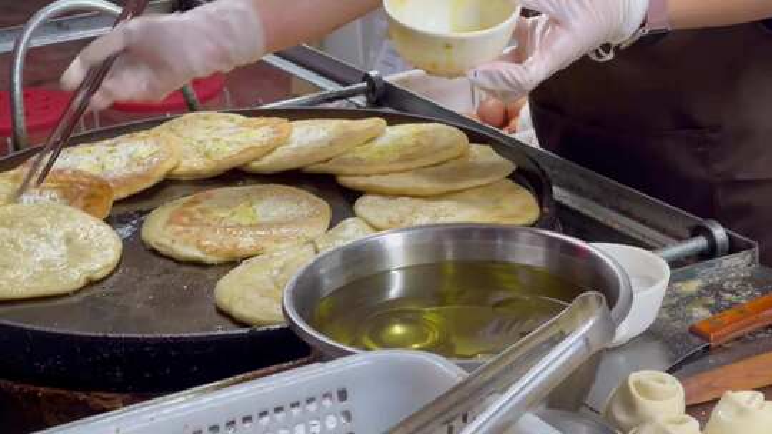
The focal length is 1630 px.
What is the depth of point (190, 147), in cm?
137.1
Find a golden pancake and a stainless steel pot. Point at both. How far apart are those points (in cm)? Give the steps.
Golden pancake: at (235, 223), depth ≈ 125.4 cm
Stainless steel pot: at (458, 250), depth ≈ 105.8 cm
Offset in the image plane ≈ 16.3 cm
Depth offset = 125.4 - 105.8 = 19.6 cm
Straight-line distance = √(offset in the image plane² + depth offset²) = √(16.3² + 19.6²) = 25.5 cm
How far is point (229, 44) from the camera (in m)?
1.271
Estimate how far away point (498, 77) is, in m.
1.129
